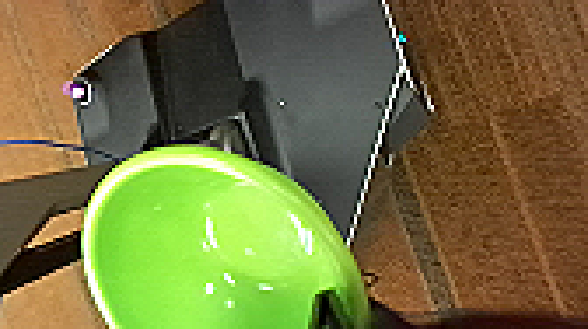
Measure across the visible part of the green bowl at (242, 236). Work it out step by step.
Real size ≈ 10.8 cm
Edge pixels: (82, 236), (337, 236)
Apparent size = 337 - 82 = 255 px
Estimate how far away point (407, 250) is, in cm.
73.1
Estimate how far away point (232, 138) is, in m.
0.440
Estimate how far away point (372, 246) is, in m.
0.753
